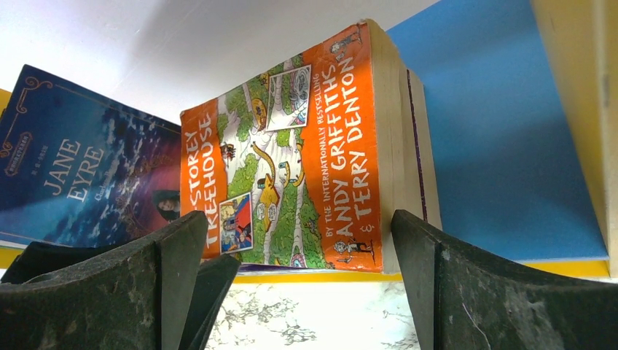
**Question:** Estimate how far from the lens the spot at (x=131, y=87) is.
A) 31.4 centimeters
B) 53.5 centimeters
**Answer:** B)

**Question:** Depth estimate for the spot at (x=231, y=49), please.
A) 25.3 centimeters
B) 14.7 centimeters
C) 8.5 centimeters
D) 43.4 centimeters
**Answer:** D)

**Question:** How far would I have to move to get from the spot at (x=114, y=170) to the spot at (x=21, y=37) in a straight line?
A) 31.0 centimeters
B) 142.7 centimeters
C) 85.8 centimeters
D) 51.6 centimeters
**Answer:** A)

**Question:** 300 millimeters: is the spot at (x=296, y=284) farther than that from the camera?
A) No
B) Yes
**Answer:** B)

